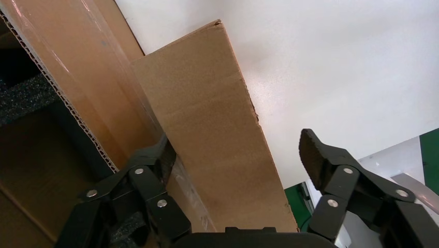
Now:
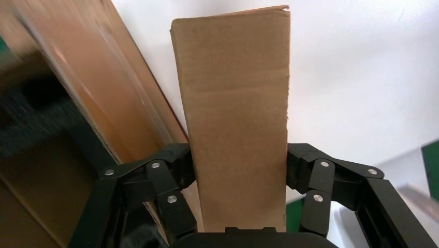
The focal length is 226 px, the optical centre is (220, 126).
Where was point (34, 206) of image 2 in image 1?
[8, 185]
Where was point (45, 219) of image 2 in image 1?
[22, 199]
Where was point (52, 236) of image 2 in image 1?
[31, 217]
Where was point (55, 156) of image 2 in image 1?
[31, 131]
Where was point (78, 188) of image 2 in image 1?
[60, 166]
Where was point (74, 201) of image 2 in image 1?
[55, 180]
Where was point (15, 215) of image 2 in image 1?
out of view
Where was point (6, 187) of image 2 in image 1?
out of view
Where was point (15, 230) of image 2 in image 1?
out of view
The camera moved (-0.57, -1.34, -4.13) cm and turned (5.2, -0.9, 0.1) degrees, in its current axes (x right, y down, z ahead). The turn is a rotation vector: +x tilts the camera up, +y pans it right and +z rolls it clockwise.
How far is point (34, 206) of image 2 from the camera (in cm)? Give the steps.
Match in image 1: (8, 185)
Lens distortion: small
Corrected for the turn = (8, 185) rotated by (-5.2, 0.9, -0.1) degrees = (9, 207)
Parallax in x = 9 − 34 = -25 px
Pixels from centre = 9 − 220 = -211 px
Depth = (focal length × move right − pixels from centre × move ahead) ÷ parallax = (226 × (-0.57) − (-211) × (-4.13)) ÷ (-25) = (-128.82 − 871.43) ÷ (-25) = -1000.25 ÷ (-25) = 40.0 cm
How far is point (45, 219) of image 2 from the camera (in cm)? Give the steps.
Match in image 1: (22, 199)
Lens distortion: small
Corrected for the turn = (22, 199) rotated by (-5.2, 0.9, -0.1) degrees = (22, 222)
Parallax in x = 22 − 45 = -23 px
Pixels from centre = 22 − 220 = -198 px
Depth = (focal length × move right − pixels from centre × move ahead) ÷ parallax = (226 × (-0.57) − (-198) × (-4.13)) ÷ (-23) = (-128.82 − 817.74) ÷ (-23) = -946.56 ÷ (-23) = 41.2 cm
